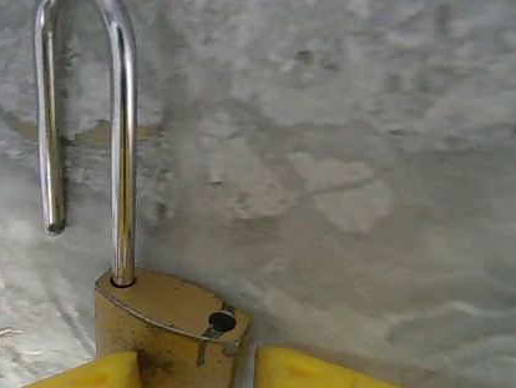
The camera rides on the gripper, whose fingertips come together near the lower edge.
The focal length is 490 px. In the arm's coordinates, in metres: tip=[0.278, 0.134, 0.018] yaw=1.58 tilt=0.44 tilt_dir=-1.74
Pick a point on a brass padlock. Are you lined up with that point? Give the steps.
Brass padlock: at (170, 344)
Where the gripper would land: (201, 373)
Offset right in the image ≈ -0.004 m
Offset up in the image ≈ 0.009 m
Image right, in the arm's axes = (cos(yaw), sin(yaw)) = (cos(1.58), sin(1.58)) = (-0.009, 1.000)
Image up, in the arm's axes = (-sin(yaw), cos(yaw)) = (-1.000, -0.009)
Move = offset right * image right + offset up * image up = -0.004 * (-0.009, 1.000) + 0.009 * (-1.000, -0.009) = (-0.009, -0.004) m
Target = tip + move = (0.278, 0.134) + (-0.009, -0.004) = (0.269, 0.130) m
Length of the move = sqrt((-0.009)^2 + (-0.004)^2) = 0.010 m
Lined up (within 0.02 m)? 0.010 < 0.02, so yes
